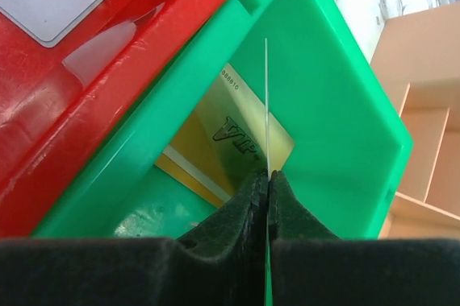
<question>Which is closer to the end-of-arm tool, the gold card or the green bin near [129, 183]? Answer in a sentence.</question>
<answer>Comparing distances from the fingertips to the gold card and to the green bin, the shorter one belongs to the gold card.</answer>
